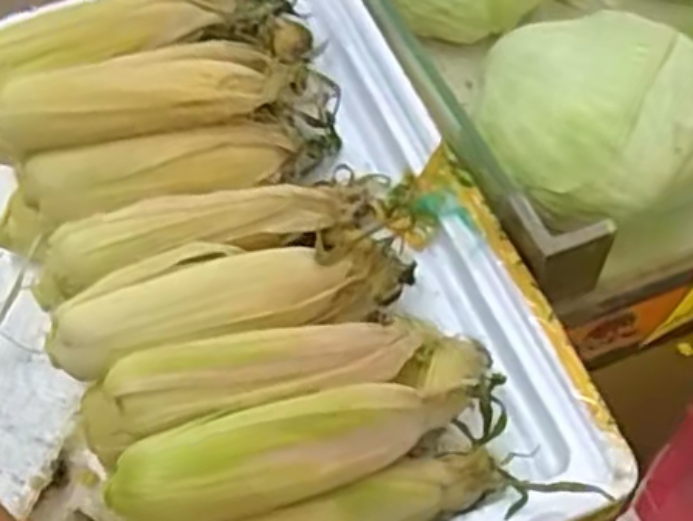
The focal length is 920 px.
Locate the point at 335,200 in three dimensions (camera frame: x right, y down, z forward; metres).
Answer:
(-0.008, -0.042, 0.667)

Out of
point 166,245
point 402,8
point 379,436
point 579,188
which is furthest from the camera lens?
point 402,8

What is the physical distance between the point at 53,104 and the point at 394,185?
0.262 m

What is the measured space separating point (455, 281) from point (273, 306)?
158 mm

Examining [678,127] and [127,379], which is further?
[678,127]

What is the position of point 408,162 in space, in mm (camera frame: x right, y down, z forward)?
(48, -76, 737)

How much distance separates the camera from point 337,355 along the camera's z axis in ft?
1.838

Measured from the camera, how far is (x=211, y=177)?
648 millimetres

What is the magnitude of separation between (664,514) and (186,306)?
30.6 centimetres

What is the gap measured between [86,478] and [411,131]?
1.188 feet

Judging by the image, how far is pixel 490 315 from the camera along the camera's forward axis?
25.52 inches

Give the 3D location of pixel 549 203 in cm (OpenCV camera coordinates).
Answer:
(14.8, -4.0, 68.5)

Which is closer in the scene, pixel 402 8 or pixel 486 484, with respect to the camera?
pixel 486 484

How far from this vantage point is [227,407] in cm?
53.9

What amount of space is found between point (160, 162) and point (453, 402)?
10.26 inches

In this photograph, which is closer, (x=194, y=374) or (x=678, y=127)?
(x=194, y=374)

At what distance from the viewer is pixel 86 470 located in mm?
610

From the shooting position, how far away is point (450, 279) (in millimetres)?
689

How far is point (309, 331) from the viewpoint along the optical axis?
1.865ft

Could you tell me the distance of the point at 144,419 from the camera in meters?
0.536

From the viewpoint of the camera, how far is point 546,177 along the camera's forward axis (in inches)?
26.47

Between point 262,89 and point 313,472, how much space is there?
0.944 ft

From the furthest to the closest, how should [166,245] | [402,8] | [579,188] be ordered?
[402,8]
[579,188]
[166,245]
